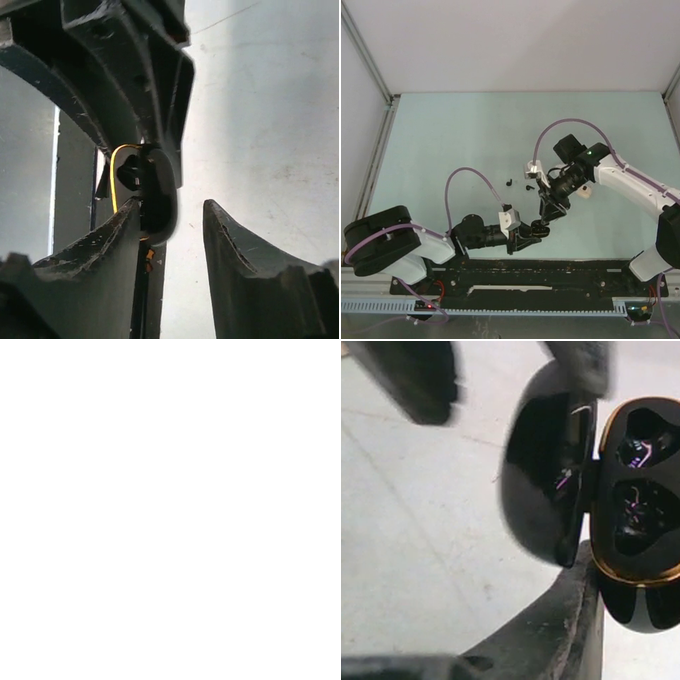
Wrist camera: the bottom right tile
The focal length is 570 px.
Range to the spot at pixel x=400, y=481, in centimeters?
28.7

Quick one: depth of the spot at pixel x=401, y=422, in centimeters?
30.8

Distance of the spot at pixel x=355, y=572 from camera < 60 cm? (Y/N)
Y

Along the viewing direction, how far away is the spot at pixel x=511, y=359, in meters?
0.332

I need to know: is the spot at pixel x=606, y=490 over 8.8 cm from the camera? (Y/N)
Y

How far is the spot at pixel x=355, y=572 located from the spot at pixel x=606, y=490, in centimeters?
17.0

